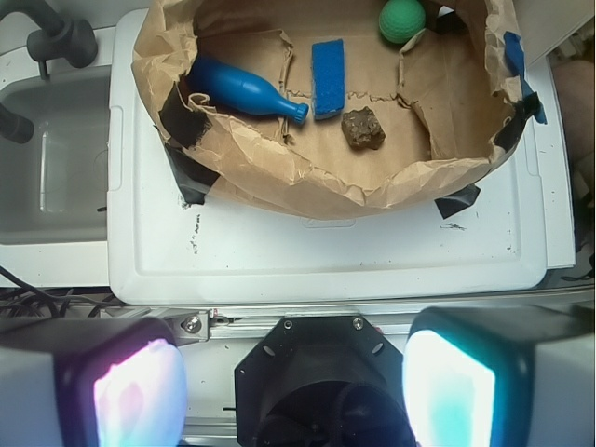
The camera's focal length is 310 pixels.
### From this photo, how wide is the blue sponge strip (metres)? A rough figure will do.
0.03

